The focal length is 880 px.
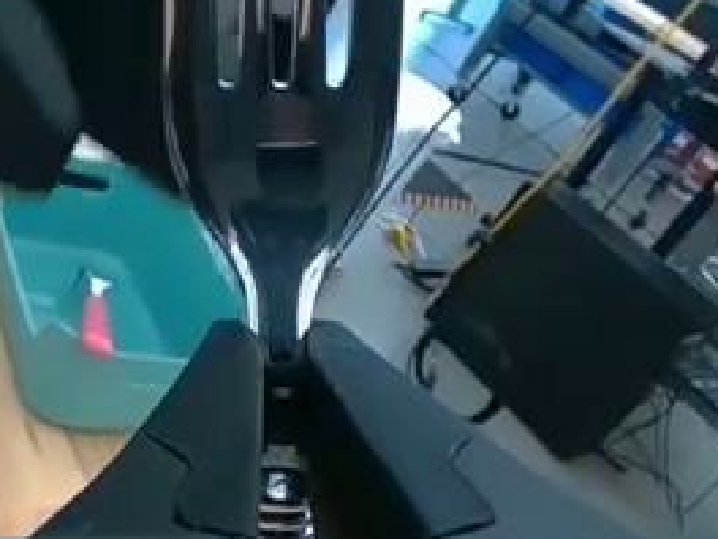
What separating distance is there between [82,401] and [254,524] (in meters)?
0.473

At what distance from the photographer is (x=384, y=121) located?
103mm

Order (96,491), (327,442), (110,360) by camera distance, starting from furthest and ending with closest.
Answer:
(110,360) → (327,442) → (96,491)

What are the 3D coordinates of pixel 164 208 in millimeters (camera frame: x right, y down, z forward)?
(-149, -47, 657)

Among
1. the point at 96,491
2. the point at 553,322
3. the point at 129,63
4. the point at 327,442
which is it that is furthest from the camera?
the point at 553,322

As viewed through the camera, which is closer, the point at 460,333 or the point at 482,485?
the point at 482,485

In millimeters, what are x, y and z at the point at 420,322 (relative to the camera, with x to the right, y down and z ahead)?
(174, 161, 2848)

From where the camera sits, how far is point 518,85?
16.258 ft

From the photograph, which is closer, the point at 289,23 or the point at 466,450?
the point at 466,450

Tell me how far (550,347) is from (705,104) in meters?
1.001

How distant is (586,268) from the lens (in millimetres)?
2510

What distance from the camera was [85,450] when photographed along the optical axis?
518 mm

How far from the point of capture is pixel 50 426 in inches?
20.33

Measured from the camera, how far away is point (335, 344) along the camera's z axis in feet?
0.322

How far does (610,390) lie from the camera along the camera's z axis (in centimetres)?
254.9

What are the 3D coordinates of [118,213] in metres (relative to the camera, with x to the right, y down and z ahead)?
(-0.186, -0.043, 0.658)

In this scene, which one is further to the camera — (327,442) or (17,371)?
(17,371)

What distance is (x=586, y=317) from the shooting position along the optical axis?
2.527 metres

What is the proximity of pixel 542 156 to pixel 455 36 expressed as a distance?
784 mm

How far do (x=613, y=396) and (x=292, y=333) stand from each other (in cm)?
256.2

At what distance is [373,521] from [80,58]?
0.096 m

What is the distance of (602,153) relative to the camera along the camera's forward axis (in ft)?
12.242
